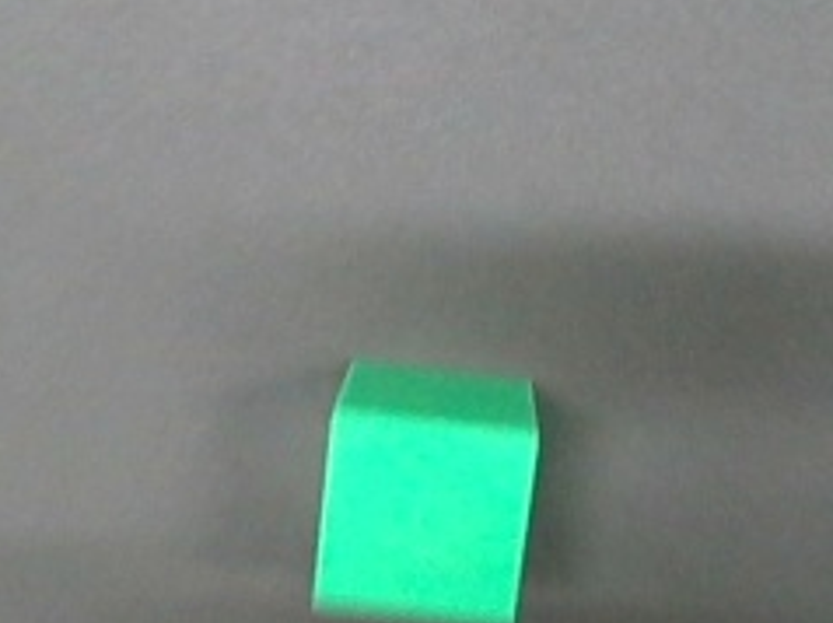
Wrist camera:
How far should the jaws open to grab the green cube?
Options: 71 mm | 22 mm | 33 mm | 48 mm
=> 33 mm
